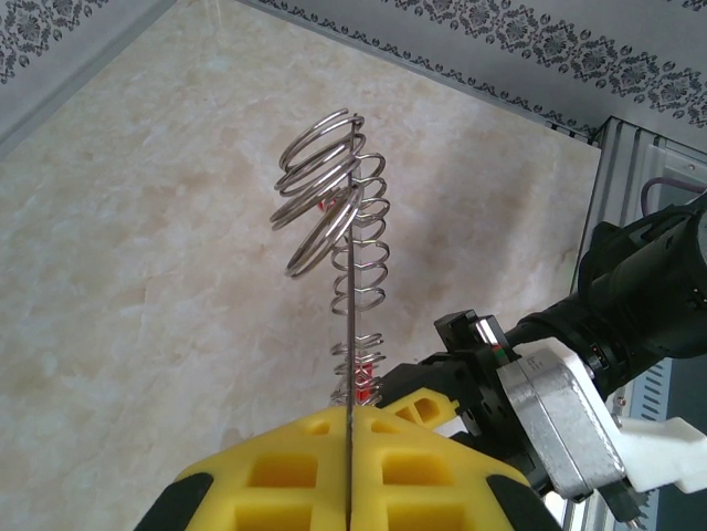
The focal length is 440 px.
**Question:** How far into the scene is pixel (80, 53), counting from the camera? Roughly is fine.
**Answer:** 61 cm

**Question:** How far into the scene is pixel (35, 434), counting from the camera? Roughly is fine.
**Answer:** 40 cm

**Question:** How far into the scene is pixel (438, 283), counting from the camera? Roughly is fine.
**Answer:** 52 cm

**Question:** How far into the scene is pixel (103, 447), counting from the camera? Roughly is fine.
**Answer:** 41 cm

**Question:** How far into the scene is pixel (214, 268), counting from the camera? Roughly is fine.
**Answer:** 50 cm

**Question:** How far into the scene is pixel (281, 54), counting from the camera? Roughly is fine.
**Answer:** 66 cm

